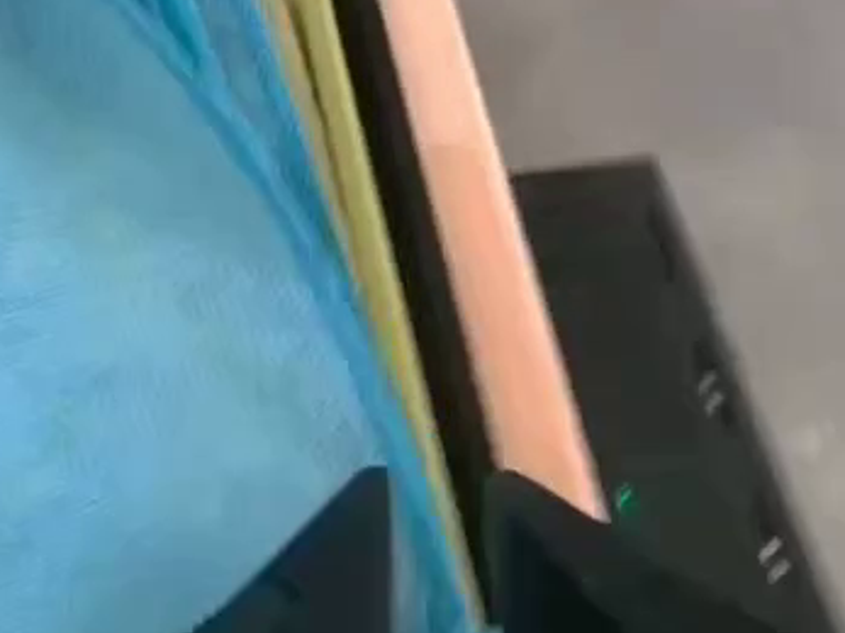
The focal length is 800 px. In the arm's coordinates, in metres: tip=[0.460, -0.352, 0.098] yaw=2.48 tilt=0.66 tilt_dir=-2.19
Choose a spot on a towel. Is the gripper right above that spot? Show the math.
Towel: pixel (1, 393)
Where the gripper would land: (452, 524)
Offset right in the image: about -0.081 m
Offset up in the image: about 0.023 m
Image right, in the arm's axes = (cos(yaw), sin(yaw)) = (cos(2.48), sin(2.48)) = (-0.789, 0.614)
Image up, in the arm's axes = (-sin(yaw), cos(yaw)) = (-0.614, -0.789)
Move = offset right * image right + offset up * image up = -0.081 * (-0.789, 0.614) + 0.023 * (-0.614, -0.789) = (0.050, -0.068) m
New position = tip + move = (0.460, -0.352) + (0.050, -0.068) = (0.510, -0.420) m
Length of the move = sqrt(0.050^2 + (-0.068)^2) = 0.084 m
Lined up (within 0.02 m)? 0.084 >= 0.02, so no
